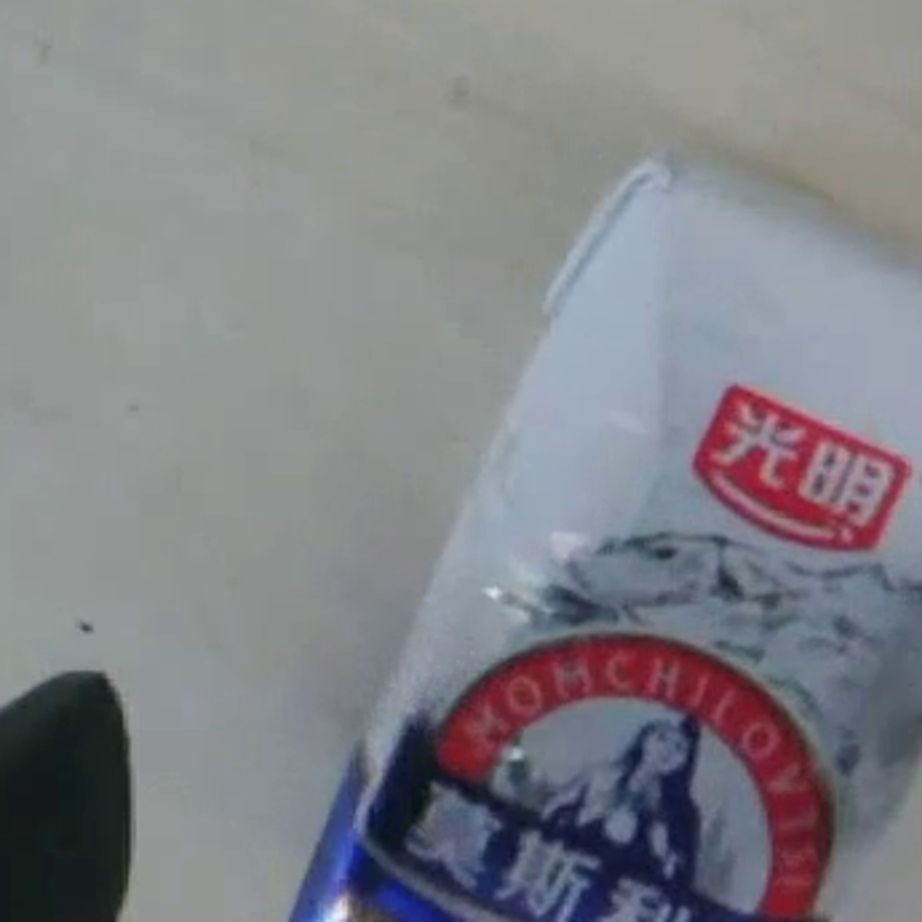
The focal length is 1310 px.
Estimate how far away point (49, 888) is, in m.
0.087
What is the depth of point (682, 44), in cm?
14.8
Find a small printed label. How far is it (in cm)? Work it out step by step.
Location: (803, 479)
Edges: (706, 436), (889, 519)
Size in the image = sqrt((889 - 706)^2 + (519 - 436)^2) = 201 px
True size: about 1.7 cm
Depth = focal length * true size / size in the image = 1310 * 1.7 / 201 = 11.1 cm
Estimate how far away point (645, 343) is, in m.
0.110
